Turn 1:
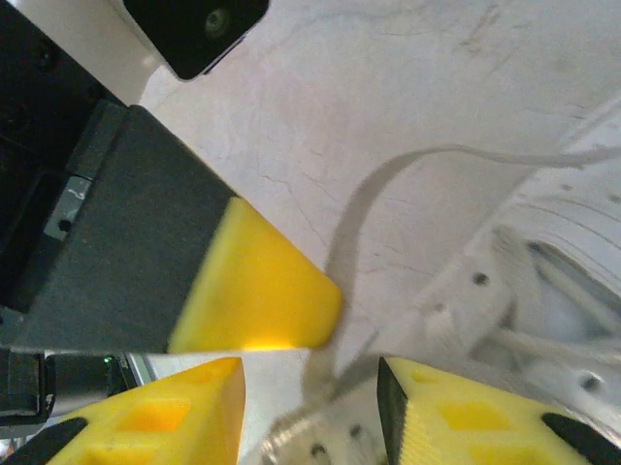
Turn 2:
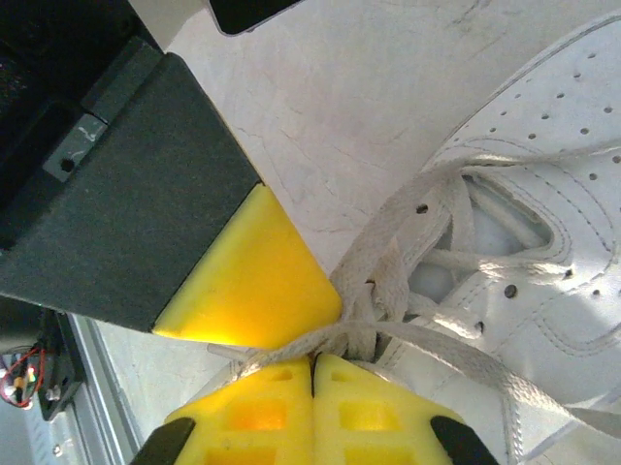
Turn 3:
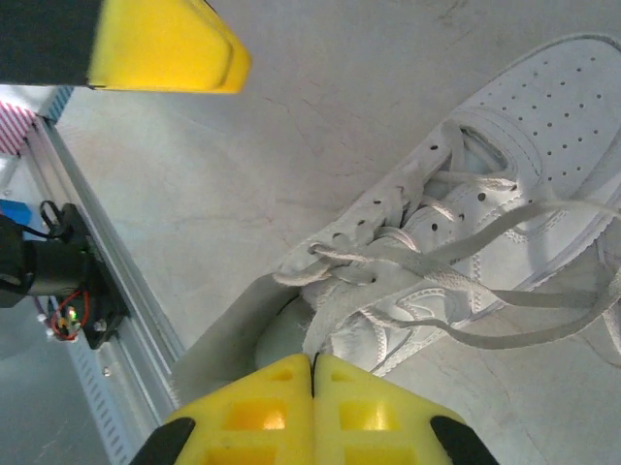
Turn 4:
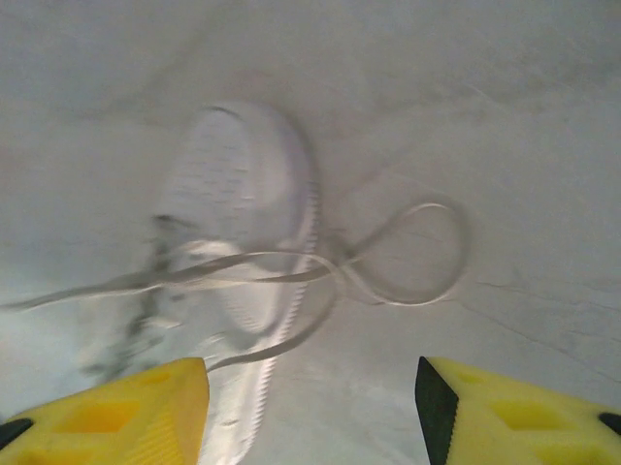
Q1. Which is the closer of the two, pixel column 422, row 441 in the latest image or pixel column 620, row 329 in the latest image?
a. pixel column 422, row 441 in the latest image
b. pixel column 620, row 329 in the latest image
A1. b.

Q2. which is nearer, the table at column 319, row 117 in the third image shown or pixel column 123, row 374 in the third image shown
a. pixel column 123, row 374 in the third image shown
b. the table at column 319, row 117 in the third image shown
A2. b.

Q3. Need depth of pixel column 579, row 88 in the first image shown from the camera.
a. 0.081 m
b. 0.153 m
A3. b.

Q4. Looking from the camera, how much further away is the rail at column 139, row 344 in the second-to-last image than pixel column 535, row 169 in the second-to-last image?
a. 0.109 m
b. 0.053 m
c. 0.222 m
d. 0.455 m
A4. c.

